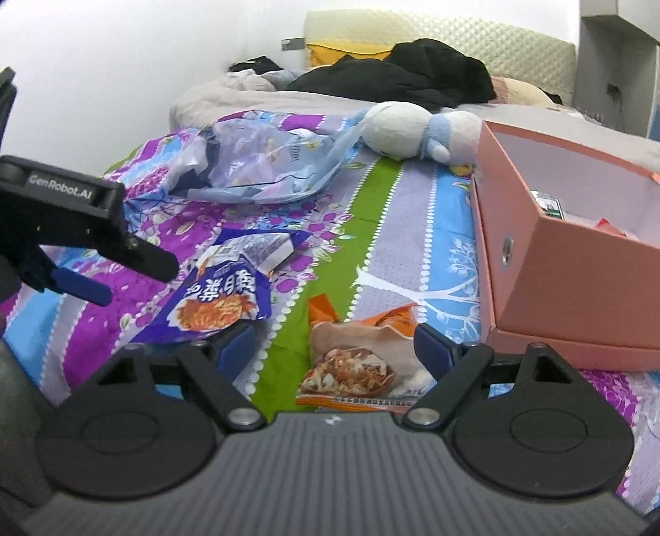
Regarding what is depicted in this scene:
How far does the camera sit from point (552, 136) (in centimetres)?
33.9

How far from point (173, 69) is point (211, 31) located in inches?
17.45

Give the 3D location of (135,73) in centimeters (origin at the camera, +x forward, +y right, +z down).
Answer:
(99.2, -91.2, -83.4)

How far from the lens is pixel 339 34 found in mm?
1603

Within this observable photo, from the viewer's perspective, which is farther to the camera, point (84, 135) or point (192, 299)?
point (84, 135)

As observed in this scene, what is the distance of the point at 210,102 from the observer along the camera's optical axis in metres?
0.80

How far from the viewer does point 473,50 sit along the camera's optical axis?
1.44 m

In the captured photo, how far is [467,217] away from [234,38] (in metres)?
2.11

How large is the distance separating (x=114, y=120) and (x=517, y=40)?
7.409 ft

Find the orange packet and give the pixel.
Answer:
(355,363)

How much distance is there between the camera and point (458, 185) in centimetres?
44.8

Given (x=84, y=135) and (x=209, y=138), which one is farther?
(x=84, y=135)

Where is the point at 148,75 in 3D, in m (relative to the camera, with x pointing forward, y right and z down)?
(1.077, -0.891, -0.866)

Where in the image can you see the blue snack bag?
[223,297]

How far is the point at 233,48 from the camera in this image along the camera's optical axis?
167.3 cm

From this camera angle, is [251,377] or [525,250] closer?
[525,250]

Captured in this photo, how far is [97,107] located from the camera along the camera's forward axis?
0.86 m

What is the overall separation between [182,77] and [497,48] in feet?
6.15

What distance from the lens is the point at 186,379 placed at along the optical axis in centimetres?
7.4
